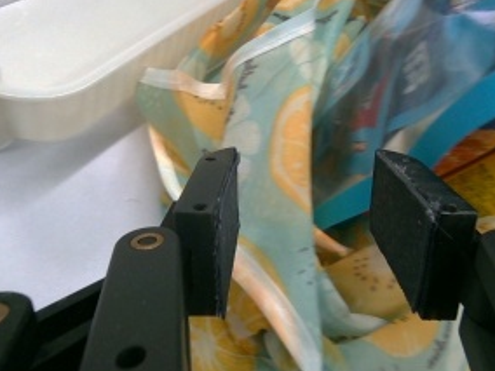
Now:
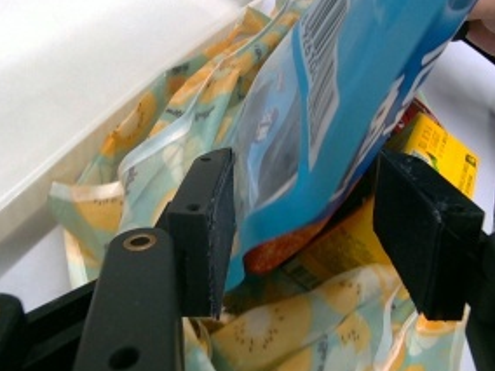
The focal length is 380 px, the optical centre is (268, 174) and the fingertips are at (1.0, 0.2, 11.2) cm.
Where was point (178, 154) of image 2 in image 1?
[306, 50]
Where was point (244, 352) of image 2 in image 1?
[365, 291]
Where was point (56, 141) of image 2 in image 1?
[137, 38]
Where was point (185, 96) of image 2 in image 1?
[295, 2]
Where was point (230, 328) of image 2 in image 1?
[350, 261]
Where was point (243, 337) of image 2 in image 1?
[364, 272]
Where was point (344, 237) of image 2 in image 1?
[481, 177]
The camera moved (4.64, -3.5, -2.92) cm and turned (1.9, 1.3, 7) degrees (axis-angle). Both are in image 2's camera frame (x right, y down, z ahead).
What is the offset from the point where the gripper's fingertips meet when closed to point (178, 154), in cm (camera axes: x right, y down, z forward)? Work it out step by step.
Match in image 1: (306, 50)
Lens distortion: small
With the camera's turn undone = (306, 50) rotated by (-1.9, -1.3, -7) degrees = (283, 61)
Disparity in x = 283 - 178 = 105 px
Pixels from centre = 283 - 268 = 15 px
Depth = (focal length * move right - pixels from centre * move ahead) / disparity = (380 * 4.64 - 15 * (-2.92)) / 105 = (1763.2 - (-43.8)) / 105 = 1807 / 105 = 17.2 cm
Right of the camera = (x - centre x) * depth / focal length = (178 - 268) * 17.2 / 380 = -4.1 cm
Down from the camera = (y - centre y) * depth / focal length = (154 - 174) * 17.2 / 380 = -0.9 cm
Offset = (right, down, depth) - fingertips = (-4.1, -0.9, 17.2) - (1.0, 0.2, 11.2) = (-5.1, -1.1, 6.0) cm
Between the fingers? no
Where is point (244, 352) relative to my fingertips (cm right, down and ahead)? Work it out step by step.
Match in image 1: (365, 291)
Lens distortion: small
With the camera's turn undone = (365, 291) rotated by (-1.9, -1.3, -7) degrees = (371, 292)
Disparity in x = 371 - 244 = 127 px
Pixels from centre = 371 - 268 = 103 px
Depth = (focal length * move right - pixels from centre * move ahead) / disparity = (380 * 4.64 - 103 * (-2.92)) / 127 = (1763.2 - (-300.76)) / 127 = 2063.96 / 127 = 16.3 cm
Right of the camera = (x - centre x) * depth / focal length = (244 - 268) * 16.3 / 380 = -1.0 cm
Down from the camera = (y - centre y) * depth / focal length = (352 - 174) * 16.3 / 380 = 7.6 cm
Offset = (right, down, depth) - fingertips = (-1.0, 7.6, 16.3) - (1.0, 0.2, 11.2) = (-2.0, 7.4, 5.1) cm
Between the fingers? no
